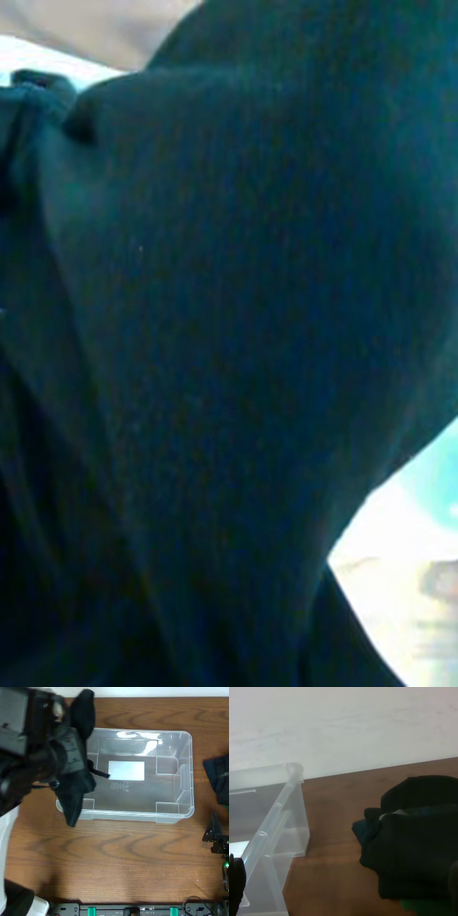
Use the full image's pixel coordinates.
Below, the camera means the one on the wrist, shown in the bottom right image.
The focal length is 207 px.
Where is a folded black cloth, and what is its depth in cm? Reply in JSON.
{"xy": [424, 833], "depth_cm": 22.1}
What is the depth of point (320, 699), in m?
0.520
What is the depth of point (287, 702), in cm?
52.1
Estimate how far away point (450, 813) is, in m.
0.233
